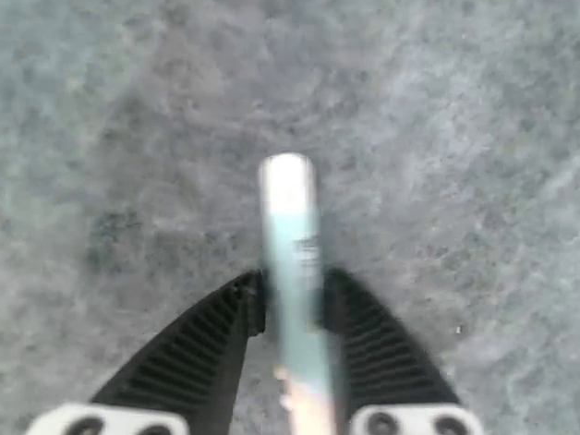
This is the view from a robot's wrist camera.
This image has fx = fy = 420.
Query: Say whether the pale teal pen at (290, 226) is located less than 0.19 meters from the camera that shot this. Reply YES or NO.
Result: YES
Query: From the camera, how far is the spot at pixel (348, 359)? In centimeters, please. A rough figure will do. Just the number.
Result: 10
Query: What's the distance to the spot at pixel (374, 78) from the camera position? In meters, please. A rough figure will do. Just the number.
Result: 0.12
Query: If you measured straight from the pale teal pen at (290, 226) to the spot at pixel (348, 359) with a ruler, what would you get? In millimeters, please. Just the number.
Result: 48
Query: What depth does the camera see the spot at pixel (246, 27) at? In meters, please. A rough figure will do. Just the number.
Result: 0.12
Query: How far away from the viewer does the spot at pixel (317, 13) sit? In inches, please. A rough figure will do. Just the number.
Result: 5
